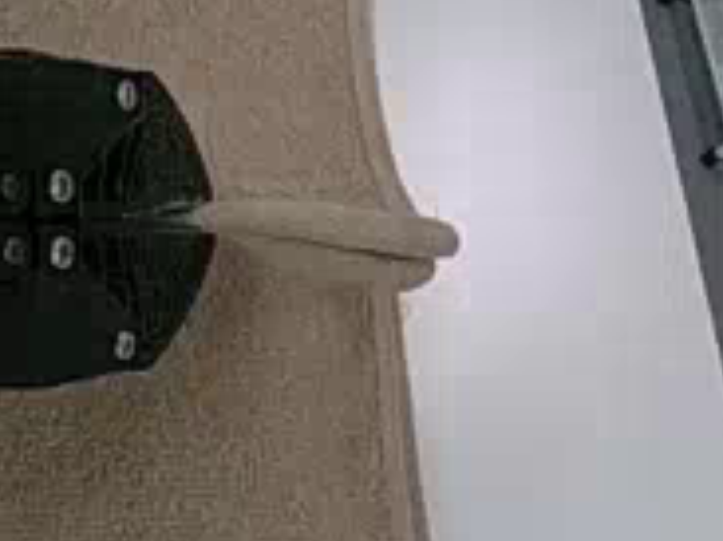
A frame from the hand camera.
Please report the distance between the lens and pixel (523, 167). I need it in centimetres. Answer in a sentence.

The z-distance from the camera to pixel (523, 167) is 38.2 cm.

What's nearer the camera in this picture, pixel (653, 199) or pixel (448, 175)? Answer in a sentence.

Comparing how far pixel (653, 199) and pixel (448, 175) are from the camera, the nearer is pixel (448, 175).

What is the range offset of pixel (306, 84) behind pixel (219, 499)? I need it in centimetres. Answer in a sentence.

The range offset of pixel (306, 84) beyond pixel (219, 499) is 7.7 cm.

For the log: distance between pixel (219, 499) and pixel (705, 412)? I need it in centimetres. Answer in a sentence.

The straight-line distance between pixel (219, 499) and pixel (705, 412) is 22.0 cm.

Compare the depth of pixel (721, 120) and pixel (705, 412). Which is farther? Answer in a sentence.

When pixel (721, 120) and pixel (705, 412) are compared by camera distance, the farther is pixel (721, 120).

